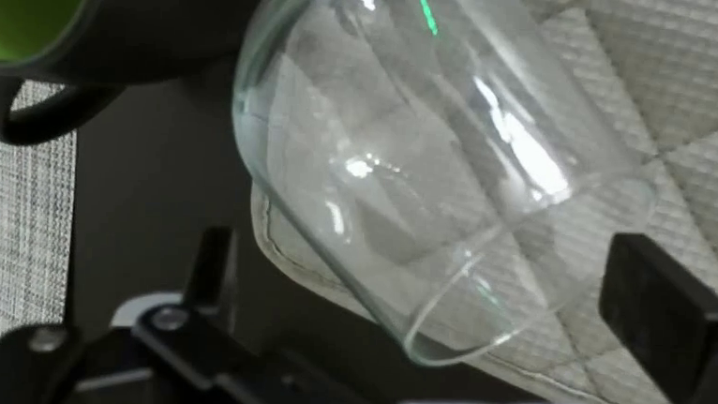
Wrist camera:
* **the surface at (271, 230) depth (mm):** 289
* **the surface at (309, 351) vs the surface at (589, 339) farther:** surface at (309, 351)
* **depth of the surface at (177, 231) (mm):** 311
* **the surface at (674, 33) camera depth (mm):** 214
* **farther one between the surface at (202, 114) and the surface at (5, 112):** surface at (202, 114)
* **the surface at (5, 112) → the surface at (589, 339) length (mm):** 213
